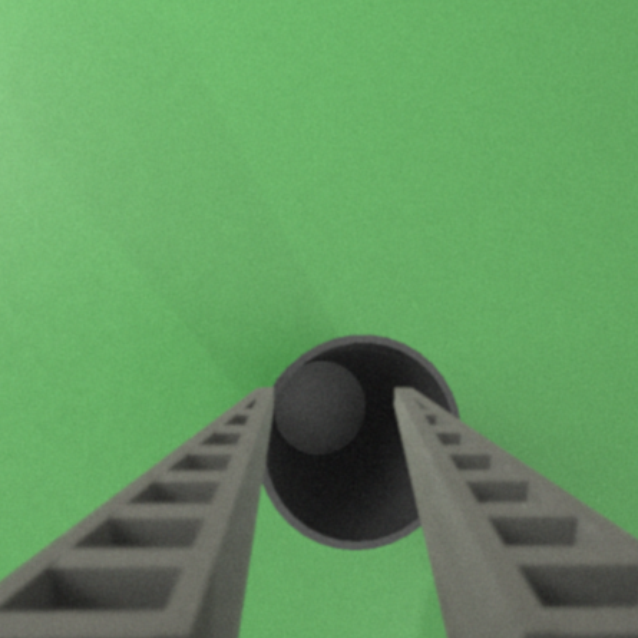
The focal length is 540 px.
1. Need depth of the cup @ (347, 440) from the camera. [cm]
28.6 cm from the camera.
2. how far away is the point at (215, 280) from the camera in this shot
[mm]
The depth is 279 mm.
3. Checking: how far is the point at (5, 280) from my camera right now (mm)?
Approximately 262 mm.
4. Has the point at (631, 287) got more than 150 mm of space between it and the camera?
Yes.
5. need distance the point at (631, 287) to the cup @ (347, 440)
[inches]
Somewhere around 7.7 in.
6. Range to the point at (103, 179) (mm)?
271 mm, roughly.
